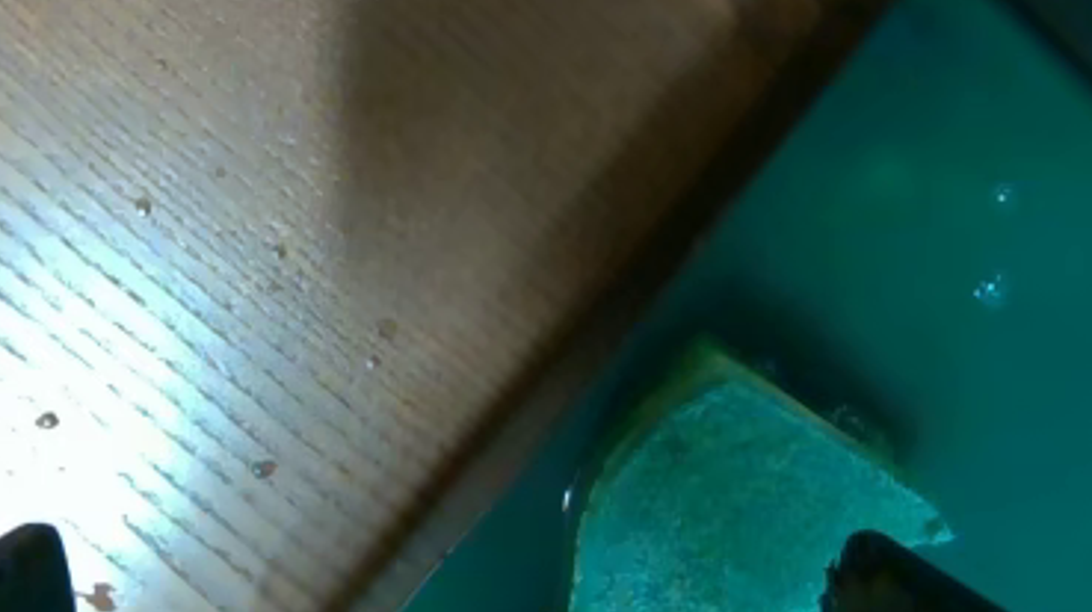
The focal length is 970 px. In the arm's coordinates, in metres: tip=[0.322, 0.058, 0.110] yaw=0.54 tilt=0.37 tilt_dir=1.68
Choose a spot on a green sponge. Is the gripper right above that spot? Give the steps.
Green sponge: at (735, 489)
Spot straight below the gripper: (361, 325)
Offset right in the picture ~ 0.076 m
Offset up in the picture ~ -0.030 m
Picture right, in the arm's axes = (cos(yaw), sin(yaw)) = (cos(0.54), sin(0.54)) = (0.858, 0.514)
Picture up, in the arm's axes = (-sin(yaw), cos(yaw)) = (-0.514, 0.858)
Move = offset right * picture right + offset up * picture up = 0.076 * (0.858, 0.514) + (-0.030) * (-0.514, 0.858) = (0.081, 0.013) m
Target = tip + move = (0.322, 0.058) + (0.081, 0.013) = (0.403, 0.071) m
Length of the move = sqrt(0.081**2 + 0.013**2) = 0.082 m
Lined up (within 0.02 m)? 0.082 >= 0.02, so no
